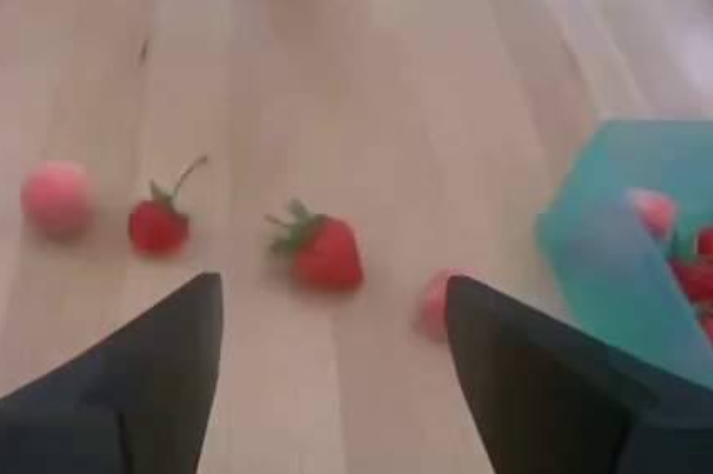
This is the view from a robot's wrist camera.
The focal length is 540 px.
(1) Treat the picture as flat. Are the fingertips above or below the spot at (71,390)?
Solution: The fingertips appear above the spot at (71,390) in the picture.
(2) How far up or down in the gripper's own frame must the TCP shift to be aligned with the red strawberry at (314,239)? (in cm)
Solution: It's 3.9 centimetres down in the gripper's frame.
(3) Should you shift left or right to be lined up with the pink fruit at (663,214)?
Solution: Right!
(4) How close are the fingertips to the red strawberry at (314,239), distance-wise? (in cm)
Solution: 13.5 centimetres, roughly.
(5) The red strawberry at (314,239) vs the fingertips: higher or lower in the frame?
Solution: The red strawberry at (314,239) is higher in the frame.
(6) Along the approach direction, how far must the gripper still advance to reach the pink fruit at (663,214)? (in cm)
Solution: Approximately 16.6 centimetres.
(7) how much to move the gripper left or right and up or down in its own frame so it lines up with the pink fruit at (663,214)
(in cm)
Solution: It's 18.4 centimetres right and 4.0 centimetres down in the gripper's frame.
